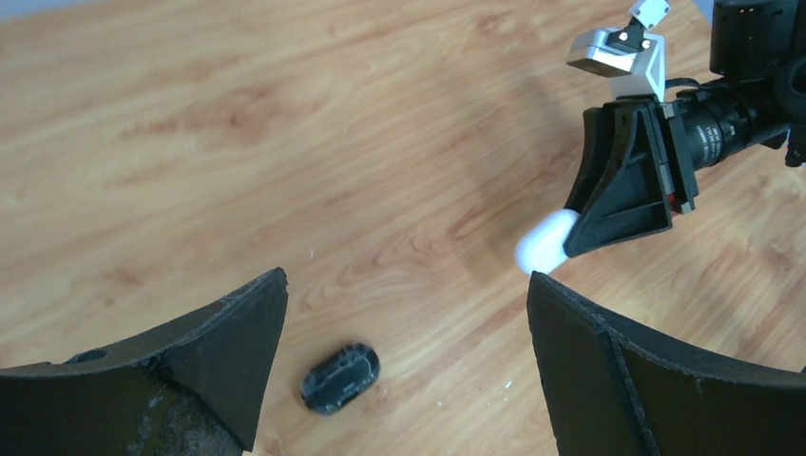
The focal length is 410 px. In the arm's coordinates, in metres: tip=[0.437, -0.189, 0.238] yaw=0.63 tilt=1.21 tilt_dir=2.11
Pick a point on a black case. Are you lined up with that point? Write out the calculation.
Black case: at (340, 377)
Where the gripper would land, going straight down: (342, 326)
Gap right in the picture ≈ -0.001 m
Gap up in the picture ≈ -0.041 m
Picture right, in the arm's axes = (cos(yaw), sin(yaw)) = (cos(0.63), sin(0.63)) = (0.808, 0.589)
Picture up, in the arm's axes = (-sin(yaw), cos(yaw)) = (-0.589, 0.808)
Move = gap right × picture right + gap up × picture up = -0.001 × (0.808, 0.589) + (-0.041) × (-0.589, 0.808) = (0.023, -0.034) m
Goal = tip + move = (0.437, -0.189) + (0.023, -0.034) = (0.460, -0.223) m
Length of the move = √(0.023² + (-0.034)²) = 0.041 m
Lined up (within 0.02 m)? 0.041 ≥ 0.02, so no
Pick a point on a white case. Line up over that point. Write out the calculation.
White case: at (545, 238)
Where the gripper would land, going straight down: (342, 326)
Gap right in the picture ≈ 0.153 m
Gap up in the picture ≈ 0.069 m
Picture right, in the arm's axes = (cos(yaw), sin(yaw)) = (cos(0.63), sin(0.63)) = (0.808, 0.589)
Picture up, in the arm's axes = (-sin(yaw), cos(yaw)) = (-0.589, 0.808)
Move = gap right × picture right + gap up × picture up = 0.153 × (0.808, 0.589) + 0.069 × (-0.589, 0.808) = (0.083, 0.146) m
Goal = tip + move = (0.437, -0.189) + (0.083, 0.146) = (0.520, -0.043) m
Length of the move = √(0.083² + 0.146²) = 0.168 m
Already lined up (within 0.02 m)? 0.168 ≥ 0.02, so no
